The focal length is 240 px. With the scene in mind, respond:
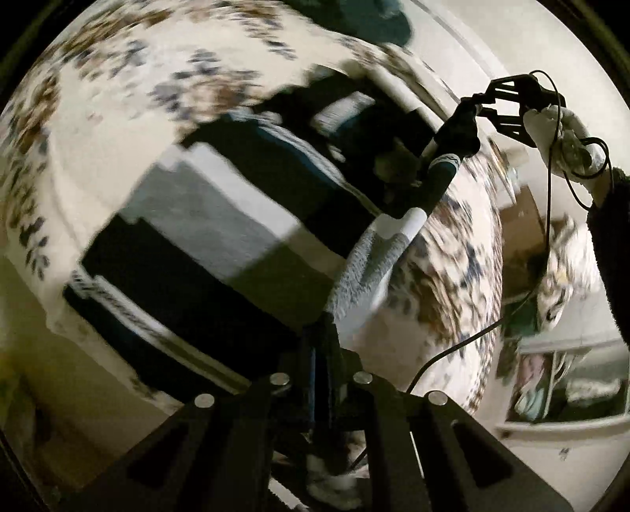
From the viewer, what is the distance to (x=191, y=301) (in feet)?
0.630

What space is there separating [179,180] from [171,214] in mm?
38

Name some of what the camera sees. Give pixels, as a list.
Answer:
- floral bedspread [98,117]

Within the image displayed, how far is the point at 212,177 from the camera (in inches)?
8.64

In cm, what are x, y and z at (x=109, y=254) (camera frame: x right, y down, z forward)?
(-18.7, -1.3, 15.8)

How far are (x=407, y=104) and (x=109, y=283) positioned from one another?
0.569 m

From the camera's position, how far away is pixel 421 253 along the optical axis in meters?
0.365

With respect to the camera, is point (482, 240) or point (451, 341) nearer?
point (451, 341)

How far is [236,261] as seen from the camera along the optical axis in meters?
0.220

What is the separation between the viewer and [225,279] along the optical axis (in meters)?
0.212

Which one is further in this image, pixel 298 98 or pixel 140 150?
pixel 298 98

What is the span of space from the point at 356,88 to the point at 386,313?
0.419 metres

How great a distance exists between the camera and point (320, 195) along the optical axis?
28.2cm

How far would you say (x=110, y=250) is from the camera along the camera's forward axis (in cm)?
15.9

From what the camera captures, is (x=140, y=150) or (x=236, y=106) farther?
(x=236, y=106)

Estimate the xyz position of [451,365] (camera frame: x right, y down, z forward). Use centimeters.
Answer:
(24.5, 17.1, 34.7)

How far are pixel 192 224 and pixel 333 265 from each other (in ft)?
0.521

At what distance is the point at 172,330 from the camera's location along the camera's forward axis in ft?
0.586
